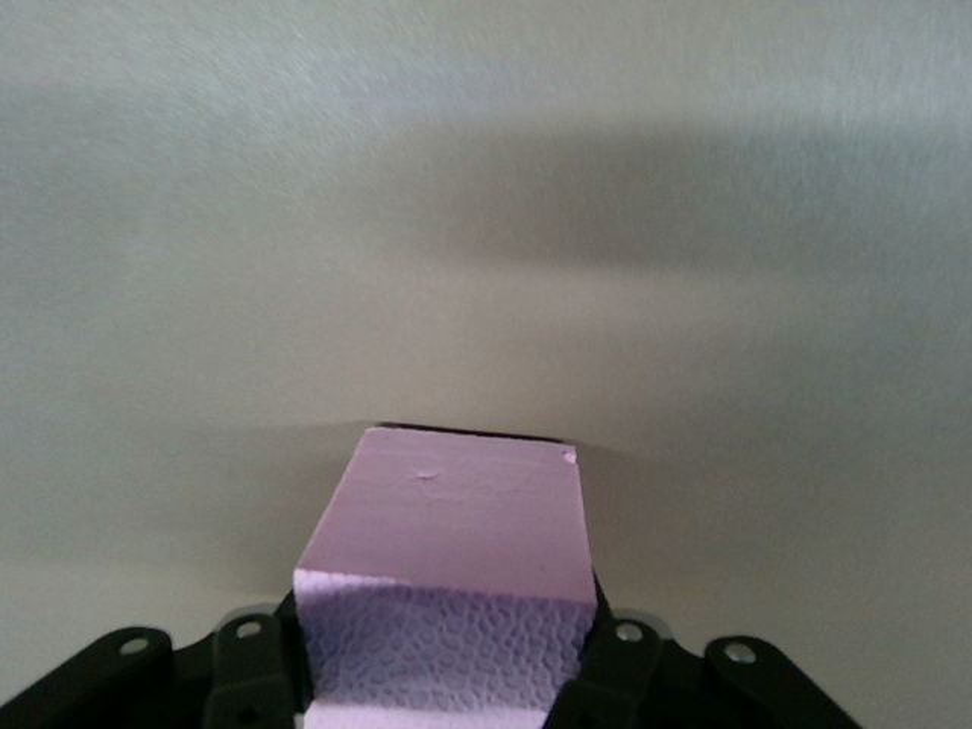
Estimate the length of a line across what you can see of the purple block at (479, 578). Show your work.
True size ~ 6.1 cm
Edges: (295, 578), (591, 578)
Apparent size = 591 - 295 = 296 px
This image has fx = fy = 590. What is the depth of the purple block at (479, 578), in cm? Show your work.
Depth = focal length * true size / apparent size = 590 * 6.1 / 296 = 12.2 cm
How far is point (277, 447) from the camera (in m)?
0.18
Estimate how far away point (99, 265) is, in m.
0.16
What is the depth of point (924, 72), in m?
0.14
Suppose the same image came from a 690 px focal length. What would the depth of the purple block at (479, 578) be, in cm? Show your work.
Depth = focal length * true size / apparent size = 690 * 6.1 / 296 = 14.2 cm
